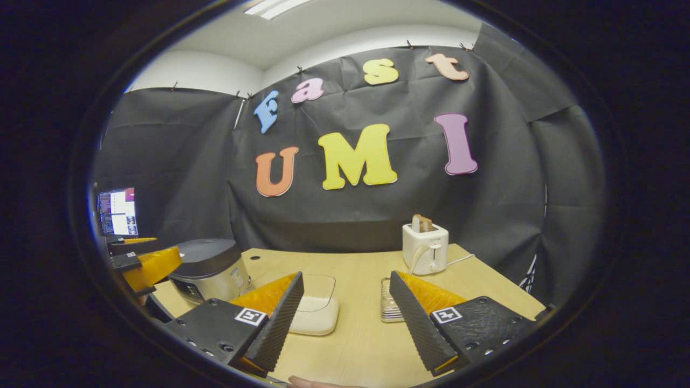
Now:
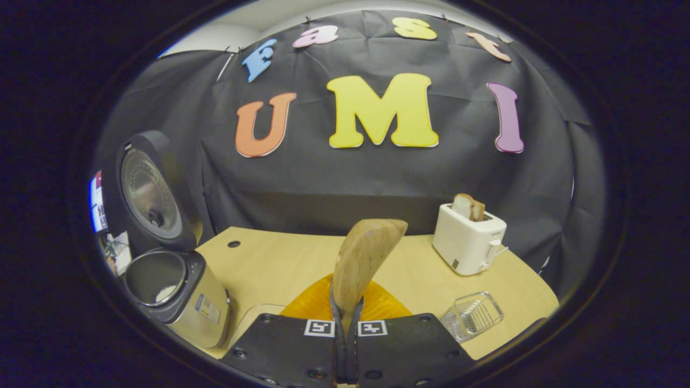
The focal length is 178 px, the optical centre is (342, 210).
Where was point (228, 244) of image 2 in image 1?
[251, 258]
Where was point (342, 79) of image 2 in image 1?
[327, 136]
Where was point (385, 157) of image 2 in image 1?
[361, 193]
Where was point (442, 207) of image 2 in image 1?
[404, 226]
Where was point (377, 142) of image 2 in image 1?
[354, 184]
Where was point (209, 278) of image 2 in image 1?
[242, 263]
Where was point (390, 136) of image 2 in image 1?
[362, 178]
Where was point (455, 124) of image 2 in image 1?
[409, 161]
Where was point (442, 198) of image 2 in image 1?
[405, 220]
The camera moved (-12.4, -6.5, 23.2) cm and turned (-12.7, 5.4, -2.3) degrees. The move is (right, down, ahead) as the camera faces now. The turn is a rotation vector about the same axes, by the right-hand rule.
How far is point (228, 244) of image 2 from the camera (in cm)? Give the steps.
In image 1: (251, 258)
Lens distortion: too large to triangulate
Depth by eye ≈ 59.6 cm
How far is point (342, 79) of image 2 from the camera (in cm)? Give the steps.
In image 1: (327, 136)
Lens distortion: too large to triangulate
Depth by eye ≈ 48.8 cm
